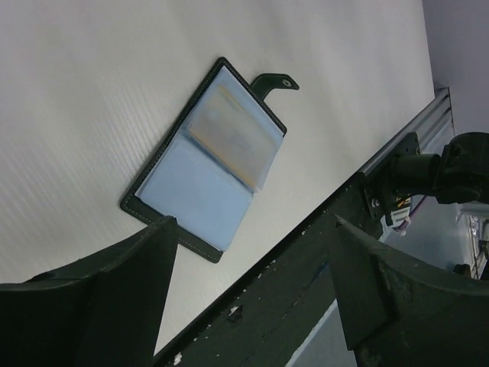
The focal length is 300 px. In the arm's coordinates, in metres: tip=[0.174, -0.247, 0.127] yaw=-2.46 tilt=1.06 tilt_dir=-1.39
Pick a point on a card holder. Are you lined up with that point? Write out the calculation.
Card holder: pixel (202, 177)
Where the gripper would land if lowered vertically: (162, 209)
Error right in the image ≈ 0.037 m
Error up in the image ≈ 0.024 m
Image right, in the arm's axes = (cos(yaw), sin(yaw)) = (cos(-2.46), sin(-2.46)) = (-0.777, -0.630)
Image up, in the arm's axes = (-sin(yaw), cos(yaw)) = (0.630, -0.777)
Move = error right × image right + error up × image up = 0.037 × (-0.777, -0.630) + 0.024 × (0.630, -0.777) = (-0.014, -0.042) m
Target = tip + move = (0.174, -0.247) + (-0.014, -0.042) = (0.160, -0.289) m
Length of the move = √((-0.014)² + (-0.042)²) = 0.044 m
Lined up (within 0.02 m)? 0.044 ≥ 0.02, so no
